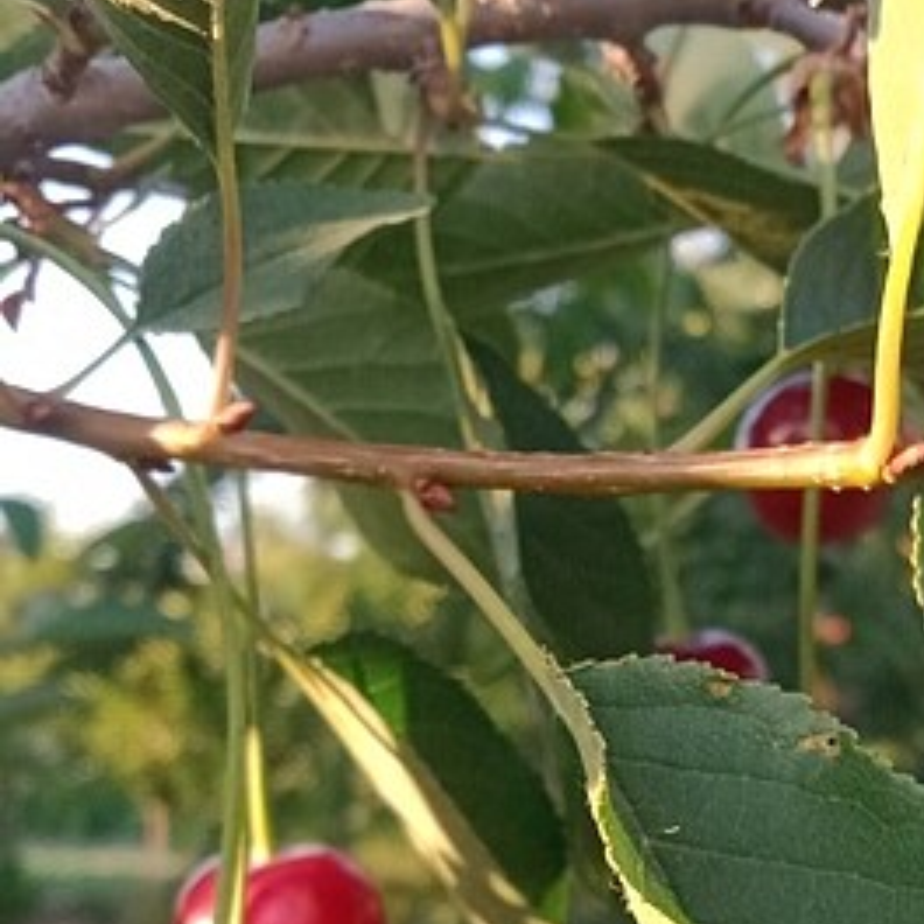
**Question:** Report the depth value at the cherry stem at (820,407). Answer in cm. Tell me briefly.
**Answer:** In camera coordinates, the cherry stem at (820,407) has a depth of 31.0 centimeters.

